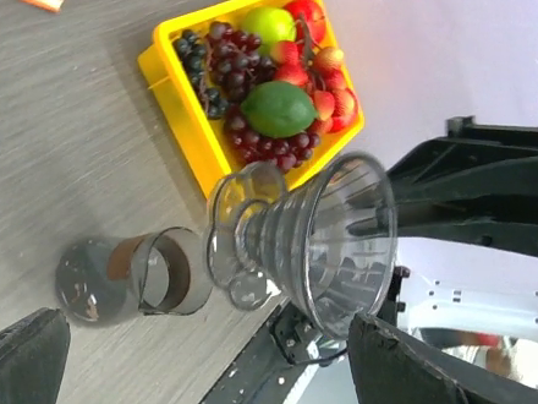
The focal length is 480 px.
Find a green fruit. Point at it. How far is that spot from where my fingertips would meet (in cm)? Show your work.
Where the fingertips would meet: pixel (206, 318), depth ≈ 14.9 cm
Green fruit: pixel (278, 109), depth ≈ 56.8 cm
Forward = object depth - fingertip depth = 56.8 - 14.9 = 41.9 cm
Right of the fingertips ≈ 7.5 cm
Down from the fingertips ≈ -19.6 cm
Total distance = √(forward² + right² + down²) = √(41.9² + 7.5² + (-19.6)²) = 46.9 cm
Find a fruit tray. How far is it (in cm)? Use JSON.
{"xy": [201, 137], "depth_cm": 52.8}
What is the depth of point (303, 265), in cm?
23.2
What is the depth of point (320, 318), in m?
0.260
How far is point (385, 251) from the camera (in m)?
0.302
